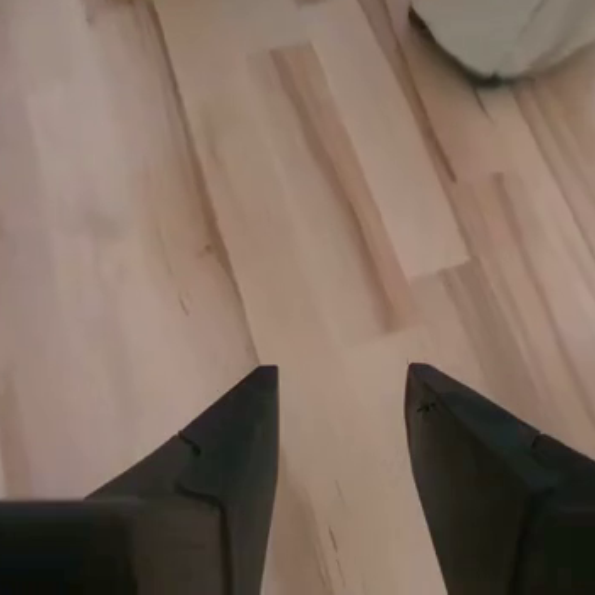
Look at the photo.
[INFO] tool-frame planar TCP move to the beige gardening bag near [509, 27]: Right: 10.1 centimeters, then up: 8.5 centimeters.
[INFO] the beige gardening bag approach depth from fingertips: 22.2 centimeters.
